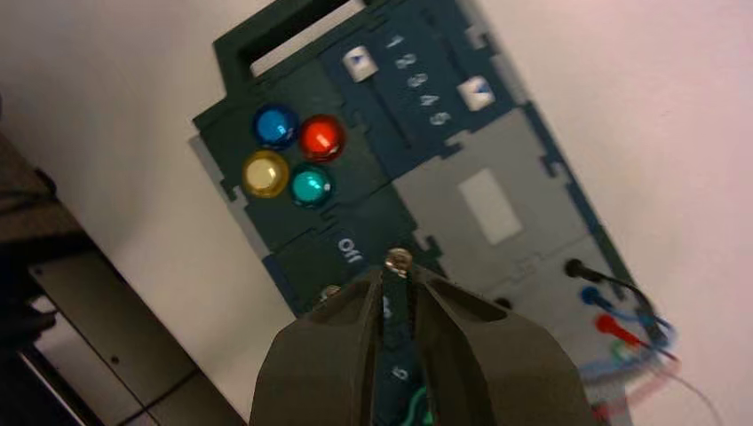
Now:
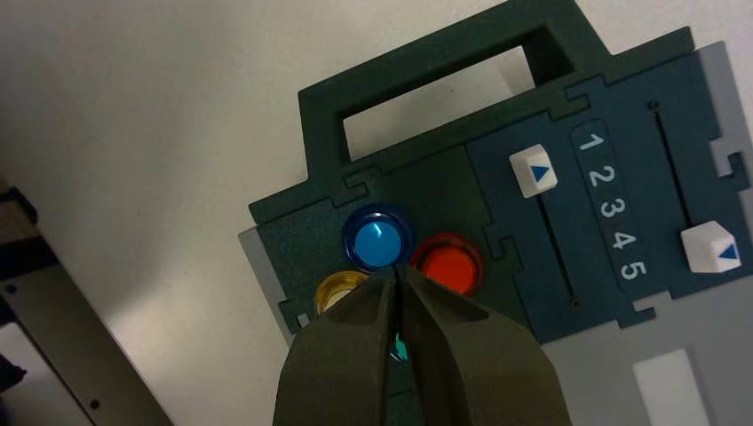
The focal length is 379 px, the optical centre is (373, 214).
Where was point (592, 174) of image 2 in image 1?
[400, 61]
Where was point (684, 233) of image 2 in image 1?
[458, 87]
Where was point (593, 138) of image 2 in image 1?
[396, 38]
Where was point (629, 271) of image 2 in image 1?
[435, 119]
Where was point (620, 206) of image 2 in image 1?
[421, 78]
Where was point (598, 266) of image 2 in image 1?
[417, 120]
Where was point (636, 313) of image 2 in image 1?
[449, 147]
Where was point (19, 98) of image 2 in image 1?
[36, 103]
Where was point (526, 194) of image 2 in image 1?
[357, 80]
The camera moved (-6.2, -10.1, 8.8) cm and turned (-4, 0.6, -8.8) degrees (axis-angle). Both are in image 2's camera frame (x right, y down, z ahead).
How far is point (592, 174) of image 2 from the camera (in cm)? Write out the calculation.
In image 1: (400, 61)
Lens distortion: small
Corrected for the turn = (400, 61) rotated by (4, -0.6, 8.8) degrees = (423, 35)
Disparity in x = 423 - 592 = -169 px
Pixels from centre = 423 - 373 = 50 px
Depth = (focal length * move right - pixels from centre * move ahead) / disparity = (379 * (-6.2) - 50 * 8.8) / (-169) = (-2349.8 - 440) / (-169) = -2789.8 / (-169) = 16.5 cm
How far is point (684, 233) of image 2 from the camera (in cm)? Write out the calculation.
In image 1: (458, 87)
Lens distortion: small
Corrected for the turn = (458, 87) rotated by (4, -0.6, 8.8) degrees = (477, 72)
Disparity in x = 477 - 684 = -207 px
Pixels from centre = 477 - 373 = 104 px
Depth = (focal length * move right - pixels from centre * move ahead) / disparity = (379 * (-6.2) - 104 * 8.8) / (-207) = (-2349.8 - 915.2) / (-207) = -3265 / (-207) = 15.8 cm
